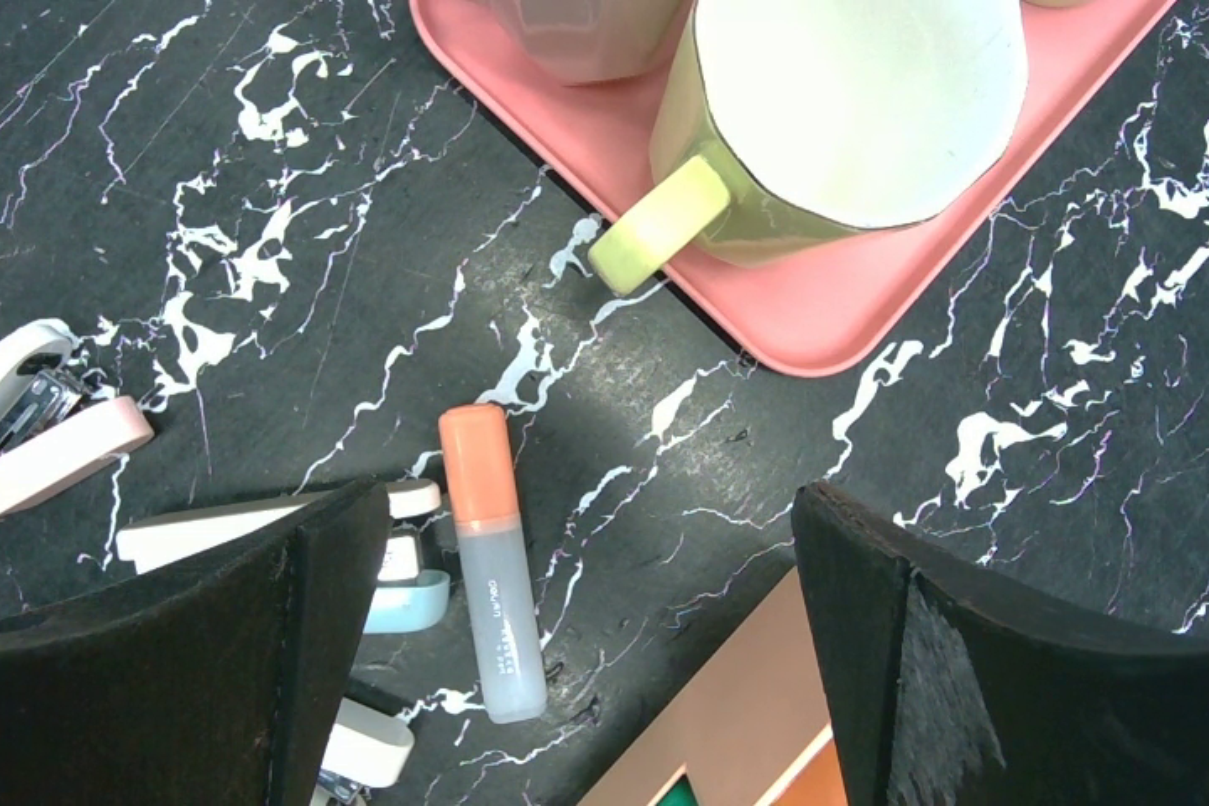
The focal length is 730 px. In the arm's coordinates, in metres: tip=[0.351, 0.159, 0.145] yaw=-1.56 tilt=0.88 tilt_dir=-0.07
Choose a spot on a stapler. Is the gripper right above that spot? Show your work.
Stapler: pixel (17, 435)
Where the gripper would land: (564, 457)
Error right in the picture ≈ -0.181 m
Error up in the picture ≈ 0.011 m
Picture right, in the arm's axes = (cos(yaw), sin(yaw)) = (cos(-1.56), sin(-1.56)) = (0.011, -1.000)
Picture up, in the arm's axes = (-sin(yaw), cos(yaw)) = (1.000, 0.011)
Move = error right * picture right + error up * picture up = -0.181 * (0.011, -1.000) + 0.011 * (1.000, 0.011) = (0.009, 0.181) m
Goal = tip + move = (0.351, 0.159) + (0.009, 0.181) = (0.360, 0.340) m
Distance to move = sqrt(0.009^2 + 0.181^2) = 0.181 m
Lined up (within 0.02 m)? 0.181 >= 0.02, so no
